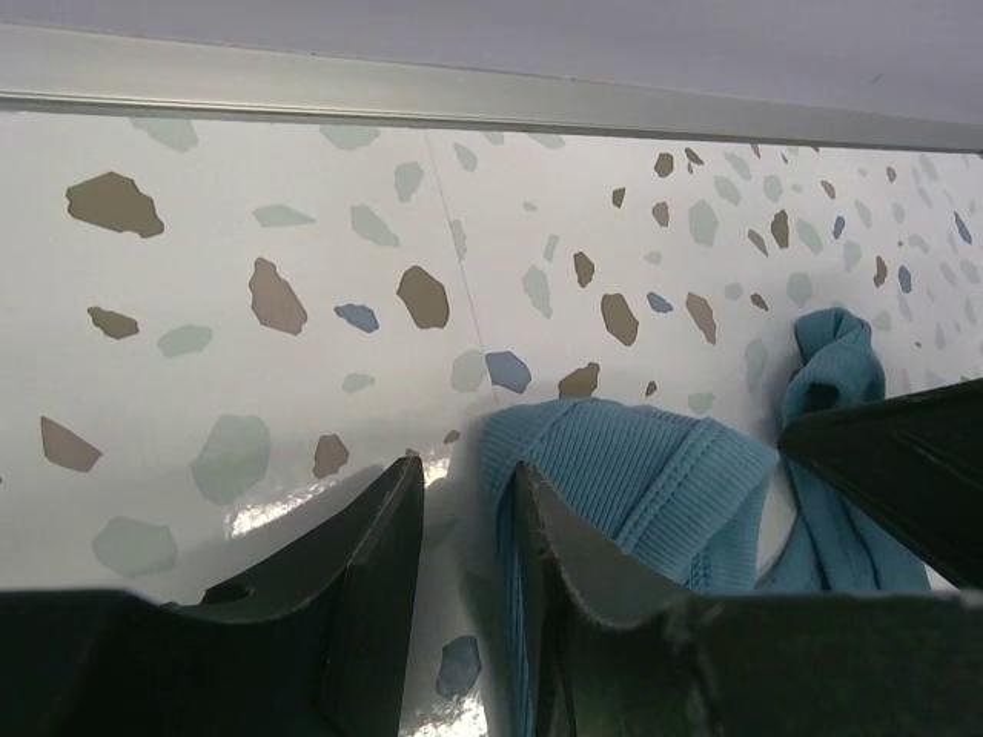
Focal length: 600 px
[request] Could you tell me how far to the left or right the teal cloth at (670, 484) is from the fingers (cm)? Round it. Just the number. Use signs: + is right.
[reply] 5
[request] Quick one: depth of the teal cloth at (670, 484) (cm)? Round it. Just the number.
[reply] 16
